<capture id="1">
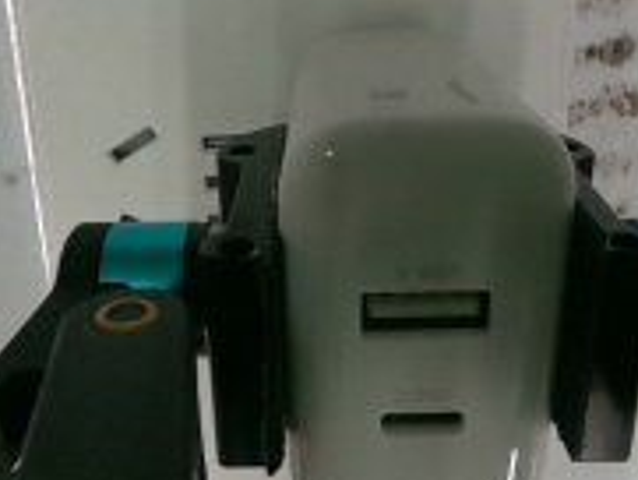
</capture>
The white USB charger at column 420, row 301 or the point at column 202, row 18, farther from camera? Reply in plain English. The point at column 202, row 18 is farther.
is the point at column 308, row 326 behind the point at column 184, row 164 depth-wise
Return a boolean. false
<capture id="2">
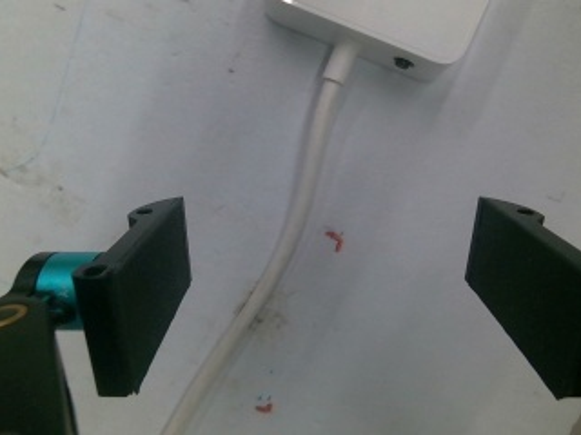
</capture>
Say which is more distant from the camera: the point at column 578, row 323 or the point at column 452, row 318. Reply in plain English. That's the point at column 452, row 318.
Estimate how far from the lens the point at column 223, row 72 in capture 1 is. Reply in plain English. That's 11.6 cm.
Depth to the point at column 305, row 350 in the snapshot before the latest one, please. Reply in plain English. Around 8.5 cm.
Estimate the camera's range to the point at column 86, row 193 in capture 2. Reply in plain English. About 19.9 cm from the camera.
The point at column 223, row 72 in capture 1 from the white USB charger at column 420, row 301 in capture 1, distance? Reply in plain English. Around 5.2 cm.
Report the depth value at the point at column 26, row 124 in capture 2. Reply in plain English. 19.7 cm from the camera.
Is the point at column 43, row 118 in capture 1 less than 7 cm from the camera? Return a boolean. false
